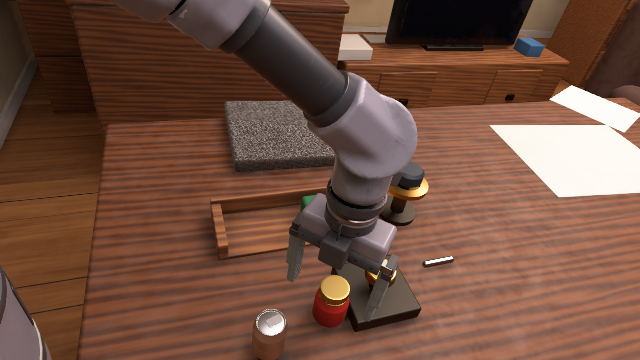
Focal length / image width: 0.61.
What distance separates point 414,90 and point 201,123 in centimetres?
161.5

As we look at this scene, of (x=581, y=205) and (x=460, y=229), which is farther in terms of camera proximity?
(x=581, y=205)

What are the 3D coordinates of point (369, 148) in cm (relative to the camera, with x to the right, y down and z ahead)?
(4.6, -2.9, 37.2)

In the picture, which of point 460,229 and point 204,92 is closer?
point 460,229

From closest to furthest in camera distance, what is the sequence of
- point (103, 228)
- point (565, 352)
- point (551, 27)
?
1. point (565, 352)
2. point (103, 228)
3. point (551, 27)

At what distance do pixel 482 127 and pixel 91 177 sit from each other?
1.881 m

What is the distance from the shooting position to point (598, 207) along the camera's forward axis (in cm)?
107.3

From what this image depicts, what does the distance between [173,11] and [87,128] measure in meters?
2.477

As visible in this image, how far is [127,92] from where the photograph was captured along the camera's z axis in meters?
1.725

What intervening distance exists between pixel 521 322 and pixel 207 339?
22.70 inches

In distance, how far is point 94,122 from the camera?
243.6 centimetres

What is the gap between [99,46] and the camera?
157.5 centimetres

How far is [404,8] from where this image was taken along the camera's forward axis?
7.485 feet

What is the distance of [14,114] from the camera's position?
237.1 cm

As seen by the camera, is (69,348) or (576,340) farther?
(69,348)

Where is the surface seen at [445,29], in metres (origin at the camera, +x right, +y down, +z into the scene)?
(0.768, -0.921, 2.441)

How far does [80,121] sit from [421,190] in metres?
2.317

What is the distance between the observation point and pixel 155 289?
27.96 inches

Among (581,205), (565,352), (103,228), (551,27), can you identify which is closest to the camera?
(565,352)

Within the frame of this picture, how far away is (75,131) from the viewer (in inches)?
92.24

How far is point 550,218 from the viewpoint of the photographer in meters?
1.010

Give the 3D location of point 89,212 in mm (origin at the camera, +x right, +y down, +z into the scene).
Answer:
(-1087, 153, 1882)

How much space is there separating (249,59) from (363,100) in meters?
0.103
